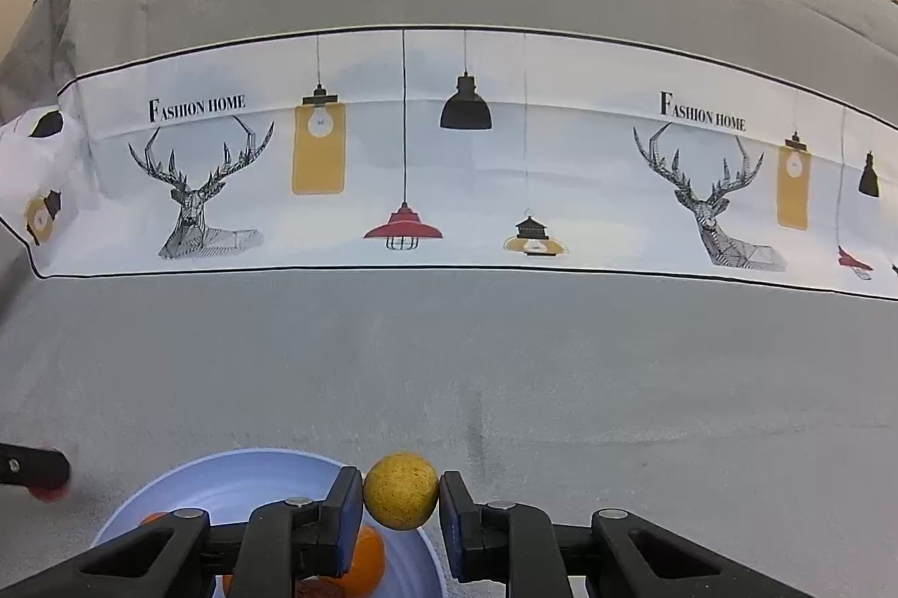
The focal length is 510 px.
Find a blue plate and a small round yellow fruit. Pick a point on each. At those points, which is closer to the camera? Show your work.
Blue plate: pixel (231, 484), depth ≈ 28.6 cm
Small round yellow fruit: pixel (400, 484), depth ≈ 13.2 cm
Depths: 13.2 < 28.6
Answer: small round yellow fruit
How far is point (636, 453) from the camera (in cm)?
30.6
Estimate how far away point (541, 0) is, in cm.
45.1
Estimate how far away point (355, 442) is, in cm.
32.7
